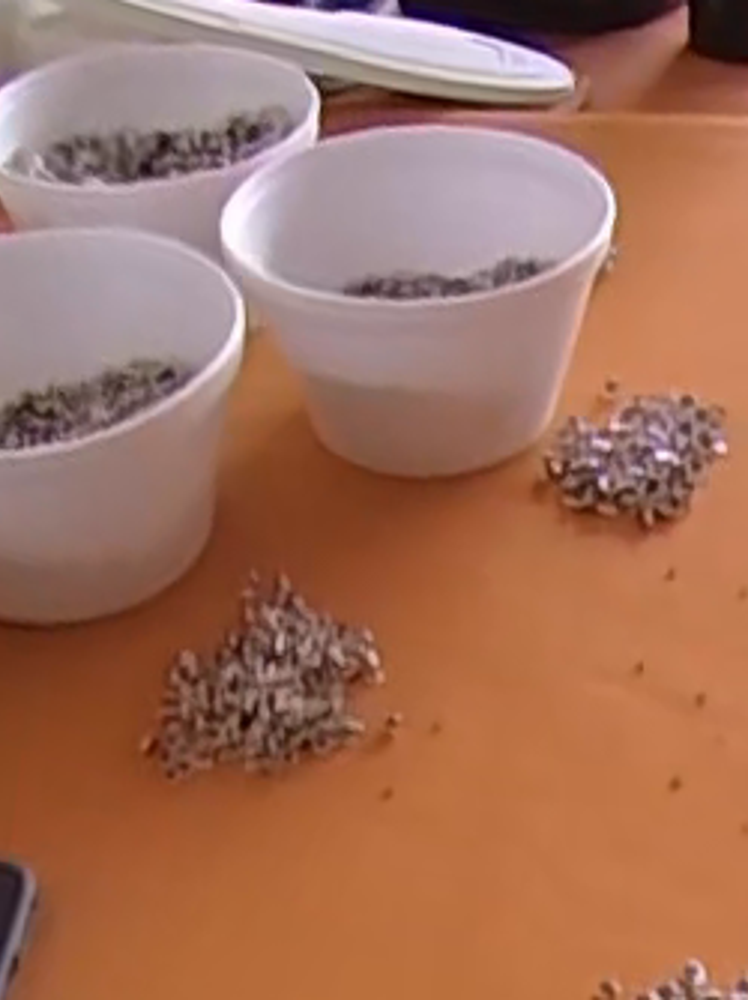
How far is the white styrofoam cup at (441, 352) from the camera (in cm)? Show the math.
Endpoints: (219, 239), (614, 239)
True size ≈ 14.0 cm
Size in the image = 614 - 219 = 395 px
Focal length ≈ 1700 px
Distance = focal length × true size / size in the image = 1700 × 14.0 / 395 = 60.3 cm
